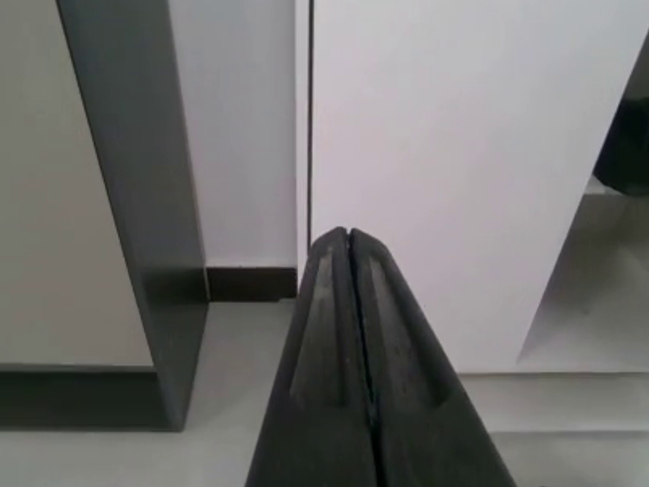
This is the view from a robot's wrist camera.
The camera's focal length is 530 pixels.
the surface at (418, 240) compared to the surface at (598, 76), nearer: surface at (598, 76)
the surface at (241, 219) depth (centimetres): 92.3
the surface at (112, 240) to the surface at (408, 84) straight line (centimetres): 34.3
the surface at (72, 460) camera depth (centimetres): 75.4
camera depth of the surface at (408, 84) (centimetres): 47.5
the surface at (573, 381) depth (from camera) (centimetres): 85.5
